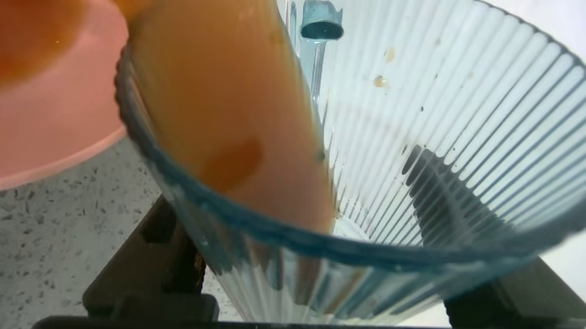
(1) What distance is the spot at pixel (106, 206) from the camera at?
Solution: That's 16.6 centimetres.
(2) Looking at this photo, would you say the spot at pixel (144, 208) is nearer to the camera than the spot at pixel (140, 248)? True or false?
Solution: false
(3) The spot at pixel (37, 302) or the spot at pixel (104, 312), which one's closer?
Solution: The spot at pixel (104, 312) is closest.
